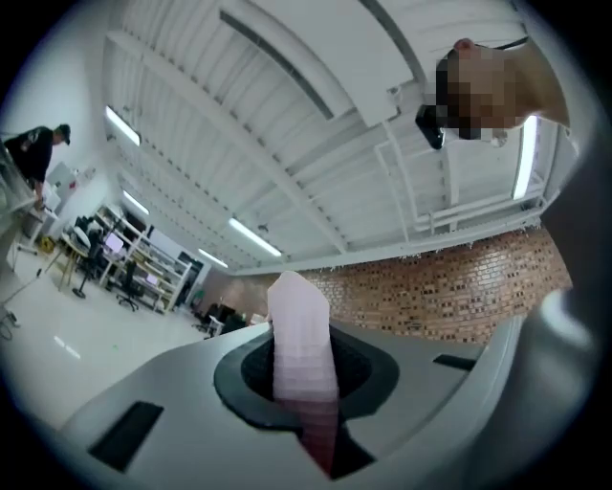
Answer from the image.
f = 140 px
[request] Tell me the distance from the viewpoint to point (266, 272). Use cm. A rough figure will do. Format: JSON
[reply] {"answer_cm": 421}
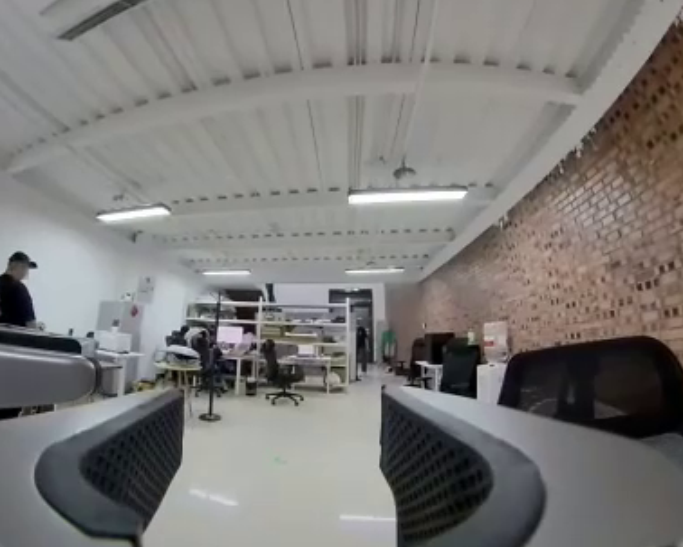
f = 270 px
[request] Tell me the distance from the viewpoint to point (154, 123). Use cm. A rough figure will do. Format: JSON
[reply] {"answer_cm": 166}
